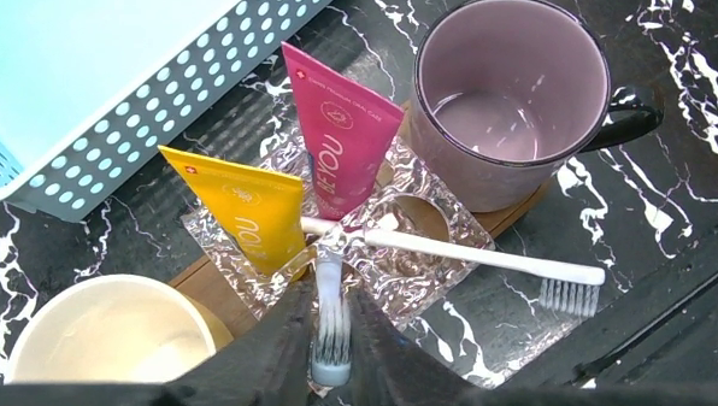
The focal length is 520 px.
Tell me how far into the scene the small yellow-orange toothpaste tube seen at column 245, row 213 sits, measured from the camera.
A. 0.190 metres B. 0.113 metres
A

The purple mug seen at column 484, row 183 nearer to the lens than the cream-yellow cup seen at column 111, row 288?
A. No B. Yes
A

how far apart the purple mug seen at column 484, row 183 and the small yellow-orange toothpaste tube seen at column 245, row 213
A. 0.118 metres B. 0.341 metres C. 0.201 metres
A

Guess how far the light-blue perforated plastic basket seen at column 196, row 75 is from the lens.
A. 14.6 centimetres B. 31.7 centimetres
B

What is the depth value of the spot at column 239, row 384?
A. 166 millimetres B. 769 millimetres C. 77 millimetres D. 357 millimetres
C

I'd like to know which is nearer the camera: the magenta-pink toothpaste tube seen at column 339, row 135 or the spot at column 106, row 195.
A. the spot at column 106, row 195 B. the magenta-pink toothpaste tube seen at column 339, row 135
B

